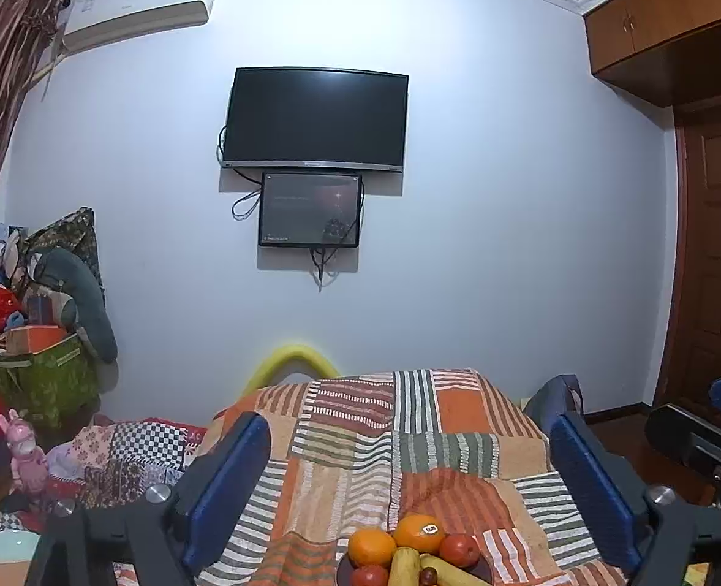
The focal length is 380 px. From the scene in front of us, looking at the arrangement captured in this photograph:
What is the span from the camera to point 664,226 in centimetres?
171.1

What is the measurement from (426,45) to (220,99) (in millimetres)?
938

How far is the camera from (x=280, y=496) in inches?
21.09

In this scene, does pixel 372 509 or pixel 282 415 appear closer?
pixel 372 509

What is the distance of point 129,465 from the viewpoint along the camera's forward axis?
769mm

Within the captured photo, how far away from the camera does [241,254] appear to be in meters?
1.480

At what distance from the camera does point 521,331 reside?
1.664 m

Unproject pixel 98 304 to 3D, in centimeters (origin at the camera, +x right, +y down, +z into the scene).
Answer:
(-113.1, 3.3, 132.4)

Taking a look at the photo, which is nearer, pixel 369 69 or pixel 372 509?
pixel 372 509

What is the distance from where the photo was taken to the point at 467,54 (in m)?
1.461

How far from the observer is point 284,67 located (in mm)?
1327

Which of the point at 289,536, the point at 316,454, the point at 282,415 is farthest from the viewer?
the point at 282,415

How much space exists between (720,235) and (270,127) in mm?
2289

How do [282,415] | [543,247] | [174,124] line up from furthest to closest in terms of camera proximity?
[543,247] → [174,124] → [282,415]

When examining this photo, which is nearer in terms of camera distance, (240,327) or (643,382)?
(240,327)

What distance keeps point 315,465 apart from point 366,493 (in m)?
0.129

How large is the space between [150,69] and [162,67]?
5.9 cm

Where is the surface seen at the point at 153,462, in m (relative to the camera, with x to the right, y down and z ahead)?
(-0.549, 0.418, 0.792)

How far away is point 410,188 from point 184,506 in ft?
5.065

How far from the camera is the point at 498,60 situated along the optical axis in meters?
1.480

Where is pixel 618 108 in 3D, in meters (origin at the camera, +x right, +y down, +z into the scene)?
(1.413, -1.092, 1.578)

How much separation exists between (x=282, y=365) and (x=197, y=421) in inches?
20.16

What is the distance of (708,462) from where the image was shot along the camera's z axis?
2.94 inches
